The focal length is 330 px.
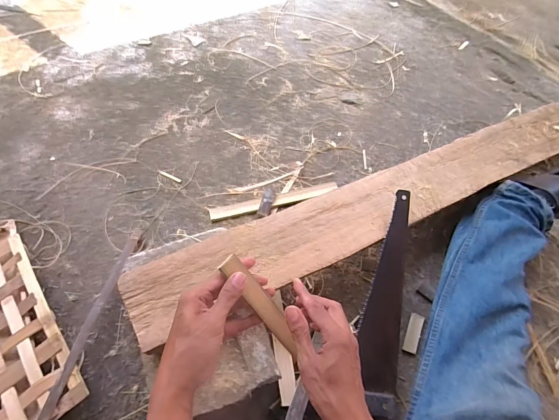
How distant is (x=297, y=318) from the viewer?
1.250ft

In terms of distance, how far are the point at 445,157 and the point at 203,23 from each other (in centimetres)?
81.8

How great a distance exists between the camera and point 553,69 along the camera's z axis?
1.035 metres

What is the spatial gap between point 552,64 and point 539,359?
89.5cm

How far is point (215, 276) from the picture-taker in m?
0.391

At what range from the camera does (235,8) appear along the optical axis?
106.2 centimetres

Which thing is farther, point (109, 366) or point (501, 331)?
point (109, 366)

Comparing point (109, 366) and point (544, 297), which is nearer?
point (109, 366)

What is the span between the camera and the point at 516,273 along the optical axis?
58.4 centimetres

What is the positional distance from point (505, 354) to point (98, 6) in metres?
1.320

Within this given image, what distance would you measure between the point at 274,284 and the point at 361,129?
51.9 cm

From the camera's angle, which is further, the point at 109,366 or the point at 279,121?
the point at 279,121

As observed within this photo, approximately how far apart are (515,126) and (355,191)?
458mm

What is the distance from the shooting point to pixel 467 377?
0.475m

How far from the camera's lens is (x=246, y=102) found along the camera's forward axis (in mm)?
894

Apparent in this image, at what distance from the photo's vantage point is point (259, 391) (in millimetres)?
581

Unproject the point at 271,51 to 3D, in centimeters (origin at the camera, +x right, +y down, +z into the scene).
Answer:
(-2.5, -46.8, 97.1)

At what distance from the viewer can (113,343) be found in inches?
24.33

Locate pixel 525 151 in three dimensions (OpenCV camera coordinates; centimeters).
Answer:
(55.0, -13.1, 76.1)

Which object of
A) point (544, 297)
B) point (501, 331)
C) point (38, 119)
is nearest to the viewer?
point (501, 331)

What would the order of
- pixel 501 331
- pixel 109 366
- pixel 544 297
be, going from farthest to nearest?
pixel 544 297, pixel 109 366, pixel 501 331

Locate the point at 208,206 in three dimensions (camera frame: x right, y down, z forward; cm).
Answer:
(-16.1, -0.7, 74.1)

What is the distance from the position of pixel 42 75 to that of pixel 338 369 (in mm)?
1037
